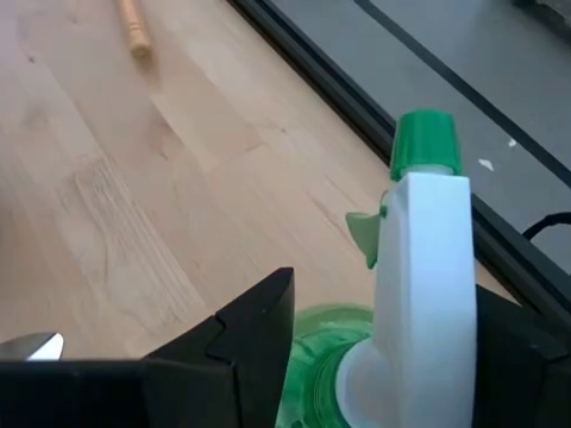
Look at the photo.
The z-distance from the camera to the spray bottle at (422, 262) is 8 cm.
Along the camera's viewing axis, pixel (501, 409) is 7 cm out.
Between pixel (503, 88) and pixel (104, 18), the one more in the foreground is pixel (104, 18).
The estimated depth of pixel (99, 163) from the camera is 27 cm.
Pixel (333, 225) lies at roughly 26 cm from the camera.
